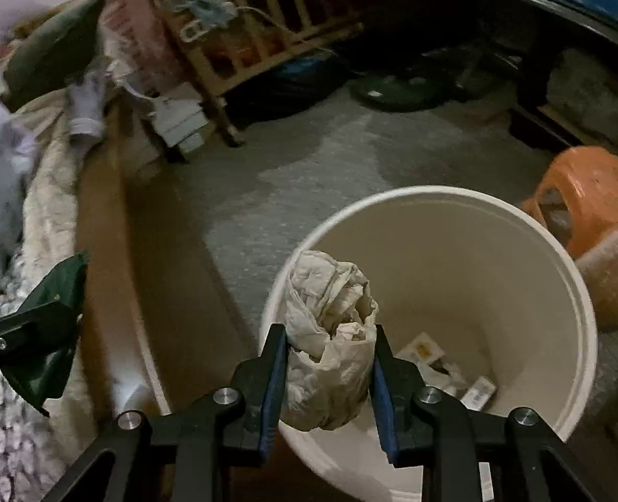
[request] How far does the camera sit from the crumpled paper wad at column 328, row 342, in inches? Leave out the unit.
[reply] 3.7
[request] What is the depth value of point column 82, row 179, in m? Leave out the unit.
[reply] 0.353
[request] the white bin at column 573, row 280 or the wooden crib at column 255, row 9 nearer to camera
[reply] white bin
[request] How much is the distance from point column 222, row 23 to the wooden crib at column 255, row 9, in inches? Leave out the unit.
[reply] 4.7
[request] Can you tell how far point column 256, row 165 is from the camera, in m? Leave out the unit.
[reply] 0.973
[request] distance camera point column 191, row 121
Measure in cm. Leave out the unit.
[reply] 99.9
